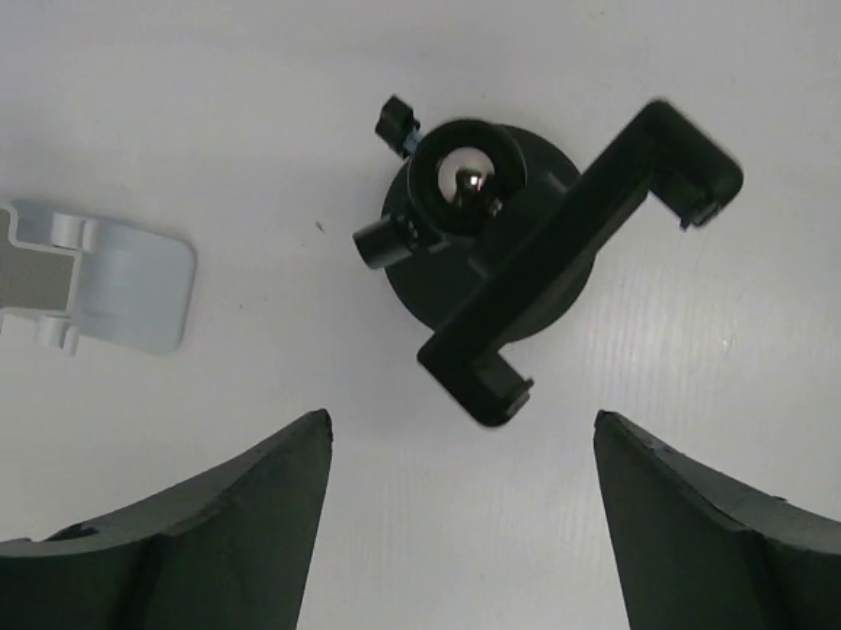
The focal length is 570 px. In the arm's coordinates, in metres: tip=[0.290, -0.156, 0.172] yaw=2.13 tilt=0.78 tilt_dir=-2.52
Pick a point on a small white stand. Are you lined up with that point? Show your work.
Small white stand: pixel (105, 280)
Where the gripper would land if lowered straight down: (486, 359)
Offset right in the image ~ -0.210 m
Offset up in the image ~ 0.044 m
Image right, in the arm's axes = (cos(yaw), sin(yaw)) = (cos(2.13), sin(2.13)) = (-0.531, 0.848)
Image up, in the arm's axes = (-sin(yaw), cos(yaw)) = (-0.848, -0.531)
Move = offset right * image right + offset up * image up = -0.210 * (-0.531, 0.848) + 0.044 * (-0.848, -0.531) = (0.074, -0.201) m
Target = tip + move = (0.290, -0.156) + (0.074, -0.201) = (0.364, -0.357) m
Length of the move = sqrt(0.074**2 + (-0.201)**2) = 0.214 m
Lined up (within 0.02 m)? 0.214 >= 0.02, so no
